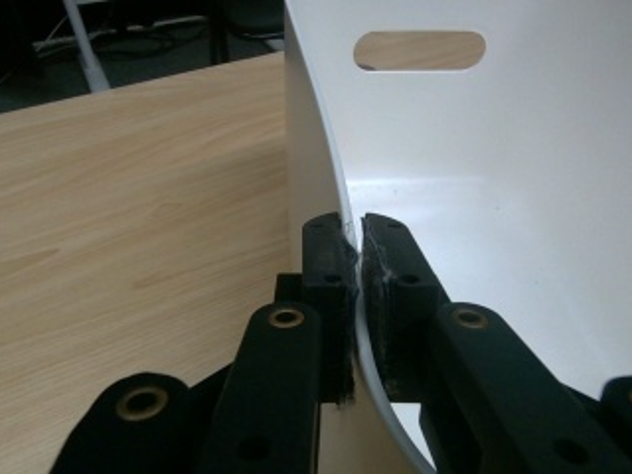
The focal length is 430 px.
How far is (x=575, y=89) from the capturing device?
250 millimetres

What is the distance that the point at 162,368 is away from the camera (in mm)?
223

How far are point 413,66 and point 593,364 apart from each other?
361mm

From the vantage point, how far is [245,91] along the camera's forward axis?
0.425 m

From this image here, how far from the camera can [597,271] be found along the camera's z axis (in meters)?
0.241

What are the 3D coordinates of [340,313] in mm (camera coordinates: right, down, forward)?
(4, 14, 77)

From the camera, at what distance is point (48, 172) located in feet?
1.080

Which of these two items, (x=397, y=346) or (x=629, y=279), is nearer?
(x=397, y=346)

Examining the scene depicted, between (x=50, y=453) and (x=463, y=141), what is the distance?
298 millimetres

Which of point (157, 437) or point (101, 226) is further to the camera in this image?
point (101, 226)

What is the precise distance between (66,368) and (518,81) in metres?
0.313

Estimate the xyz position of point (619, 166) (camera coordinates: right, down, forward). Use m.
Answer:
(0.162, -0.038, 0.229)

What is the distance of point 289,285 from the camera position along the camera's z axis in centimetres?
8.9

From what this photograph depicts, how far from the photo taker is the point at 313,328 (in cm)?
6.8

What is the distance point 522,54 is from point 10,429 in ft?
1.139

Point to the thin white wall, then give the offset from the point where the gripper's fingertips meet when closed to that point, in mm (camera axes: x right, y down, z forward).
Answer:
(528, 178), offset (134, -47, 175)

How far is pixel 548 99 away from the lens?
26.8 centimetres

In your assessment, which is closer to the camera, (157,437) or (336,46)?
(157,437)
